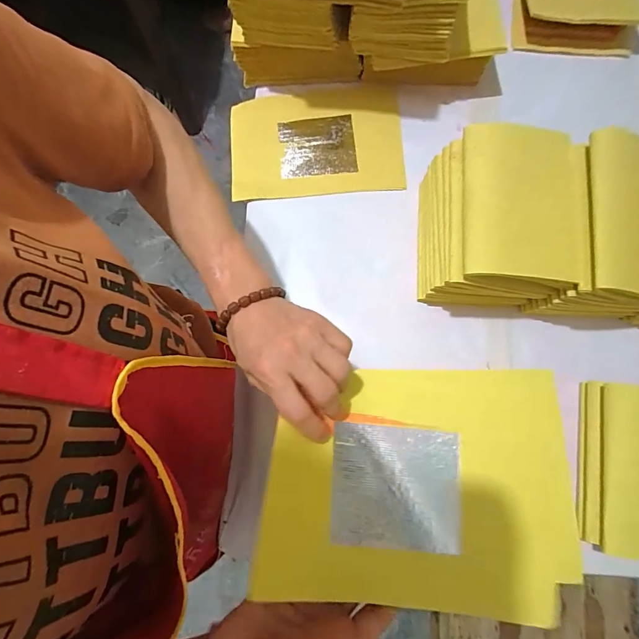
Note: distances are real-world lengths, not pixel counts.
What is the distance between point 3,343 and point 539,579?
364 mm

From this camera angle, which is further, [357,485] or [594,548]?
[594,548]

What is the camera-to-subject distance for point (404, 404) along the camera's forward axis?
0.320 meters

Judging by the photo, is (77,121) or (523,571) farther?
(523,571)

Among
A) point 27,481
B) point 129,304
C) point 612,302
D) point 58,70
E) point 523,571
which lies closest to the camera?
point 27,481

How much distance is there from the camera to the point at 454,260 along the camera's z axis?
38.2 centimetres

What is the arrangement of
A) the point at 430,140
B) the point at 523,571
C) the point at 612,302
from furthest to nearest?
the point at 430,140 > the point at 612,302 > the point at 523,571

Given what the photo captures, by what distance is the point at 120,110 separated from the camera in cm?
25.9

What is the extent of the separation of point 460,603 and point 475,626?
3.400 ft

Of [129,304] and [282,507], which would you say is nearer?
[129,304]

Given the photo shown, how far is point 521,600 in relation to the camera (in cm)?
27.3

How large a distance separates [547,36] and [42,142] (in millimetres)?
653

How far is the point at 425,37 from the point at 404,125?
10.7 cm

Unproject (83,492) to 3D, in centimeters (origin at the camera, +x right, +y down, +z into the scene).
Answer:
(-11.0, 8.0, 17.5)

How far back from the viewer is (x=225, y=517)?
408 mm

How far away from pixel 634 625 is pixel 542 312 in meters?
1.207

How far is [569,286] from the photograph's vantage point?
0.367 m

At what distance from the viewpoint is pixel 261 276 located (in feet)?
1.034

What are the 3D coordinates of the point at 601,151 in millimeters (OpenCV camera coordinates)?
(286, -171, 382)

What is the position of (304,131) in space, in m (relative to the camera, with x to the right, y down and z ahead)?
(-0.020, -0.261, 0.522)

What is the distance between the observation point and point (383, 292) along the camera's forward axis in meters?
0.605

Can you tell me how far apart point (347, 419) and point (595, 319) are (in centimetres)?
34.0

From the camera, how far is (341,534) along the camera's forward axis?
10.67 inches
